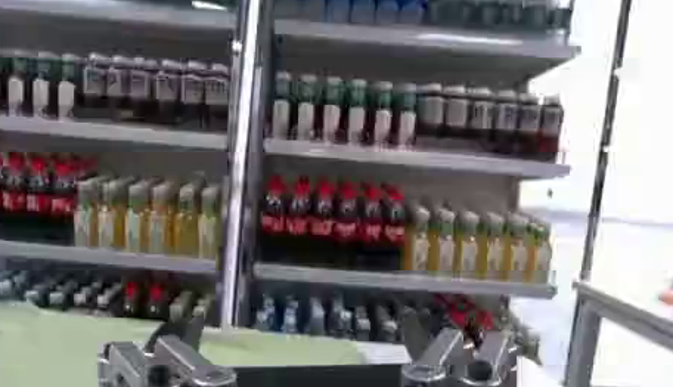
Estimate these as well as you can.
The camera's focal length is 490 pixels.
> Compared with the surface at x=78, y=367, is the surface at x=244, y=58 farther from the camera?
yes
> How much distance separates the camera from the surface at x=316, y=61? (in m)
1.64 meters
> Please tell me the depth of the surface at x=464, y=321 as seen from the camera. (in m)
1.48 meters
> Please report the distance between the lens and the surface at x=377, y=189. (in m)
1.54 meters
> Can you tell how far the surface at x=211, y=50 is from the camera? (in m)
1.59 meters
